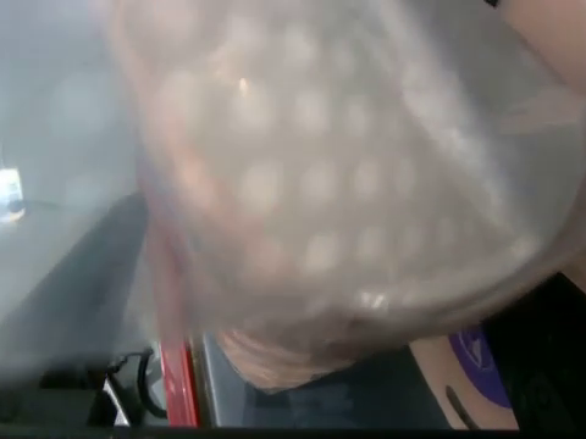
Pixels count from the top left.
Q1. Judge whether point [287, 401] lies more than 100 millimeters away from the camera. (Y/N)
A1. Y

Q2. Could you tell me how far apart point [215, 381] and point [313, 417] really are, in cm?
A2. That's roughly 5.9 centimeters.

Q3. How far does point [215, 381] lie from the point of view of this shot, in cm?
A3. It's 23.3 centimeters away.

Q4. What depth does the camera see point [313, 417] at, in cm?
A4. It's roughly 23.0 centimeters from the lens.

